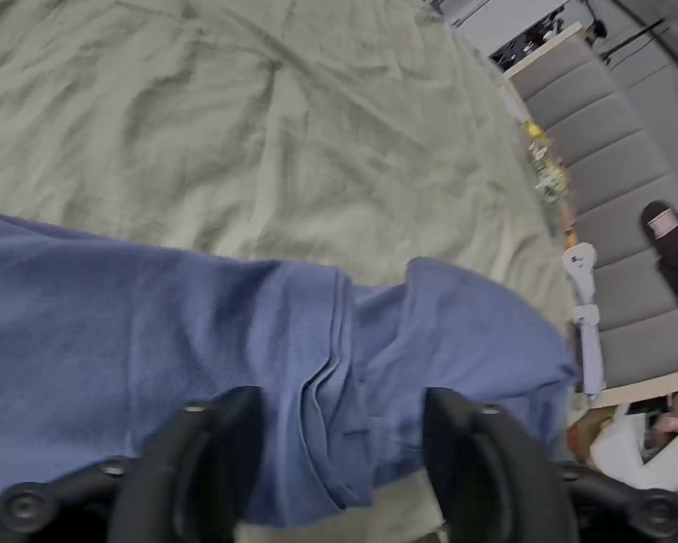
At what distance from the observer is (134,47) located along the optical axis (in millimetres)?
153

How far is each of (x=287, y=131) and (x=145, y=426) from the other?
0.204 m

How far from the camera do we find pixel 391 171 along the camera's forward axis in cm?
27.7

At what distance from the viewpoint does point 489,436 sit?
72 millimetres

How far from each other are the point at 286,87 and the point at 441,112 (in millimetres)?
269

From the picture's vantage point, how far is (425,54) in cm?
46.7

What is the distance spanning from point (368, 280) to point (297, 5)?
33.4 centimetres

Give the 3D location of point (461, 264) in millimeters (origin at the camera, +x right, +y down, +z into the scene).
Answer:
(124, -6, 304)

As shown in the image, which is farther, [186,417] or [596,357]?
[596,357]

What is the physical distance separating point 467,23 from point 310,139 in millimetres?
3587

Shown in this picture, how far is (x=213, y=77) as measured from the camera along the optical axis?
18.9 centimetres

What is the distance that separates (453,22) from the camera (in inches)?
103.06

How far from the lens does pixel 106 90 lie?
0.137 meters

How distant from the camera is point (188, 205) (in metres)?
0.158

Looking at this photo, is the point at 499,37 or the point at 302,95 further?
the point at 499,37

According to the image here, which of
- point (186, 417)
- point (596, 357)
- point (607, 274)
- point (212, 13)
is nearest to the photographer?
point (186, 417)

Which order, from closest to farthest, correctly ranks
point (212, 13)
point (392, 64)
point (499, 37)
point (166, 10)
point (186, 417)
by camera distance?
point (186, 417), point (166, 10), point (212, 13), point (392, 64), point (499, 37)

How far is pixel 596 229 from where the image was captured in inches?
26.14

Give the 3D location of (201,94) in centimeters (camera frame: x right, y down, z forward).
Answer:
(-9.4, -11.9, 17.9)

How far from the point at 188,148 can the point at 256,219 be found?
0.060 m

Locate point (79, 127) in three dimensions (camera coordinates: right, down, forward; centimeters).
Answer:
(-14.6, -7.7, 12.5)

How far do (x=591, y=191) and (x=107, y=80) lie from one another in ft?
3.339

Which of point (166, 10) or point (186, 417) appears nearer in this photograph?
point (186, 417)
